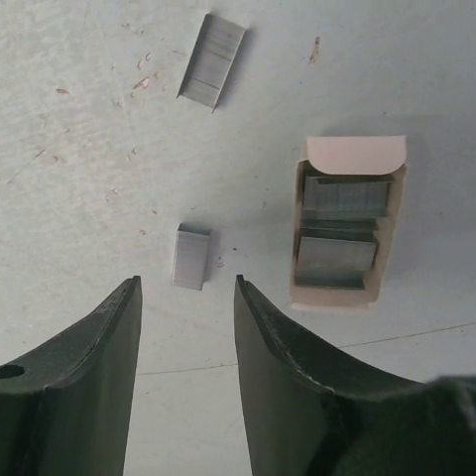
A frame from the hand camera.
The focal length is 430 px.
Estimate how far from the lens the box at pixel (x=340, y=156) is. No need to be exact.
around 5 in
